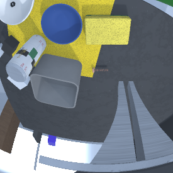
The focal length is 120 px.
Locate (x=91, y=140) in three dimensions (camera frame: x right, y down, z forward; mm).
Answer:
(30, 493, 1002)

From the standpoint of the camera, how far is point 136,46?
29.1 centimetres

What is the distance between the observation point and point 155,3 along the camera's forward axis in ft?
2.510

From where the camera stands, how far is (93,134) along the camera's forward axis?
2.833 ft

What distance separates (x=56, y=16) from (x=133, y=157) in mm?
293

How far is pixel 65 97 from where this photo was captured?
40.2cm

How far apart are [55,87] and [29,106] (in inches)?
11.91

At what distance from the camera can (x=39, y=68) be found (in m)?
0.290

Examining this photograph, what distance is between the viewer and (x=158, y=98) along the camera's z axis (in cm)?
47.9

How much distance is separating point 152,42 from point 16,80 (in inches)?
14.08

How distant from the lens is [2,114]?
1.834 m

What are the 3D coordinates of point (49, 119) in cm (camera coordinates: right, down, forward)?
(-23.2, 21.4, 70.4)

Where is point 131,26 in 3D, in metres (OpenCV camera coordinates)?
(0.109, -0.145, 0.249)

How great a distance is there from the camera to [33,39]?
0.867 feet

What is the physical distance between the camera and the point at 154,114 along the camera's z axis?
602mm
